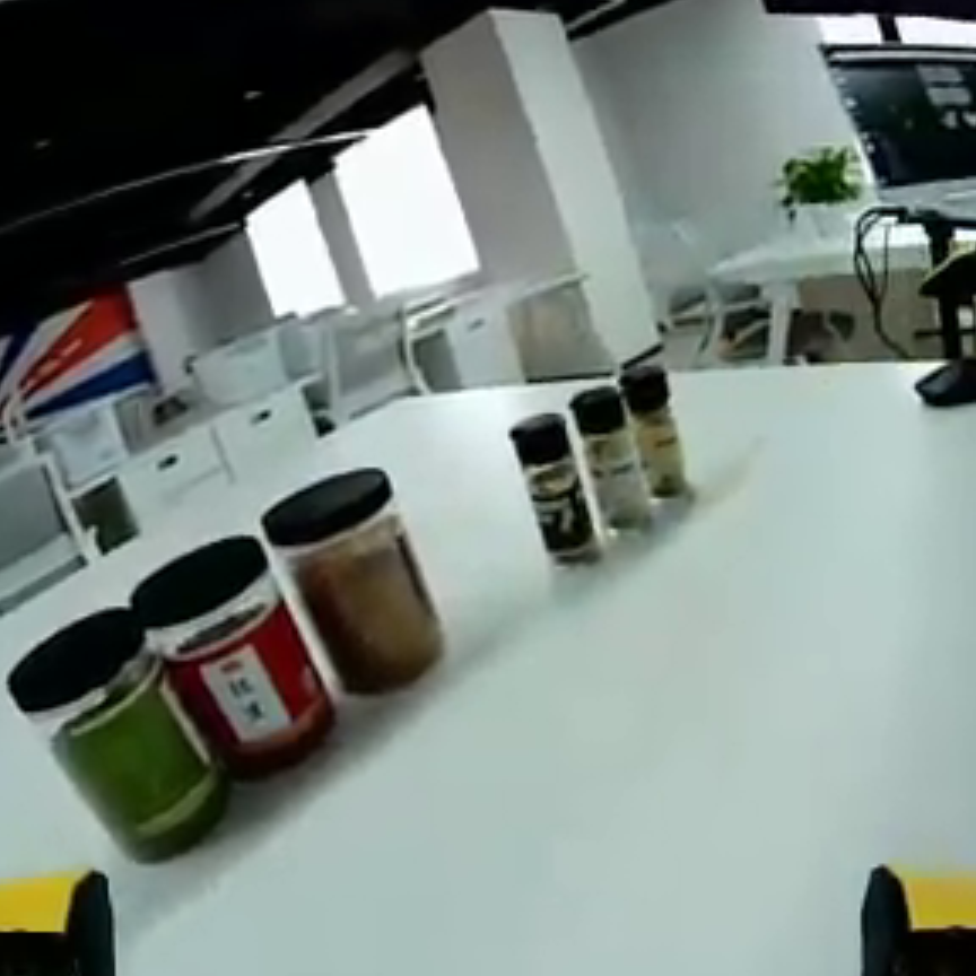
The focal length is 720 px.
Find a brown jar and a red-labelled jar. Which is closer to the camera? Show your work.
Brown jar: pixel (343, 543), depth ≈ 40.8 cm
Red-labelled jar: pixel (225, 628), depth ≈ 35.8 cm
Depths: 35.8 < 40.8
Answer: red-labelled jar
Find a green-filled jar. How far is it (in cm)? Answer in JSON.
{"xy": [110, 720], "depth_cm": 31.0}
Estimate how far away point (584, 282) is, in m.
4.137
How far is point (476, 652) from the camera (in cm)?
45.6
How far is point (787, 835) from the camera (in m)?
0.248
